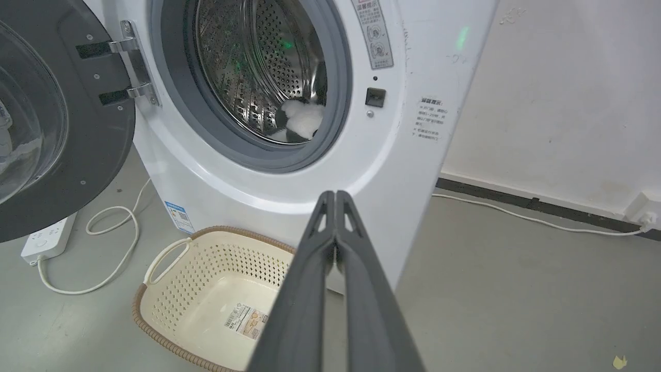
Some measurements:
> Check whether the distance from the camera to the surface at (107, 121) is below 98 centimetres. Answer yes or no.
Yes.
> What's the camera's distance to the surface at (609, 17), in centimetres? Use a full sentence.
Relative to the camera, the surface at (609, 17) sits at a depth of 49.6 centimetres.
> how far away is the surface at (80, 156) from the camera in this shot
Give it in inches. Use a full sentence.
The z-distance from the camera to the surface at (80, 156) is 16.7 inches.
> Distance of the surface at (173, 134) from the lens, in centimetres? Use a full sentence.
The distance from the camera to the surface at (173, 134) is 49.3 centimetres.
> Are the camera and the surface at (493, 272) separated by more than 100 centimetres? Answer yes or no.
No.
